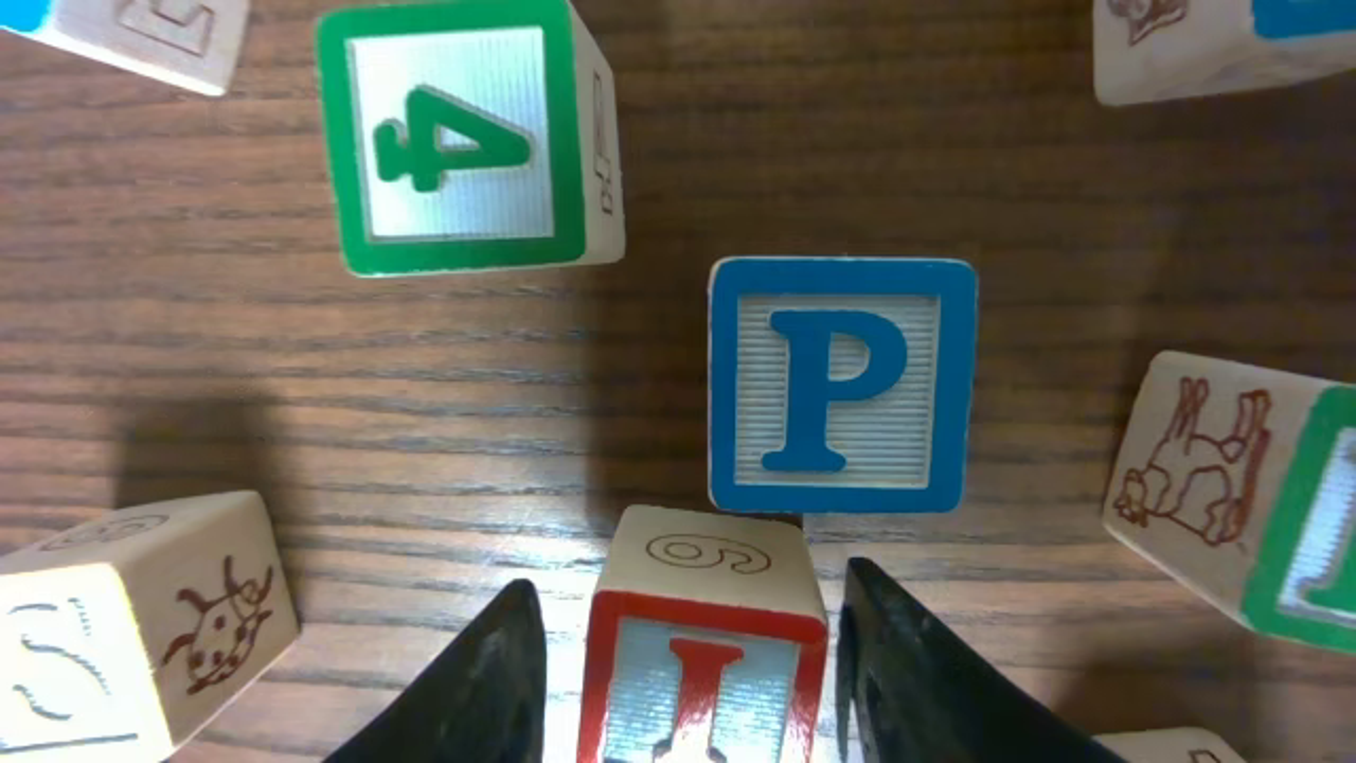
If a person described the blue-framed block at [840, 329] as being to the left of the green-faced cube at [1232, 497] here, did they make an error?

No.

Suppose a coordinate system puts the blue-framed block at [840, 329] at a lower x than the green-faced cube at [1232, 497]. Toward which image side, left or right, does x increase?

Right.

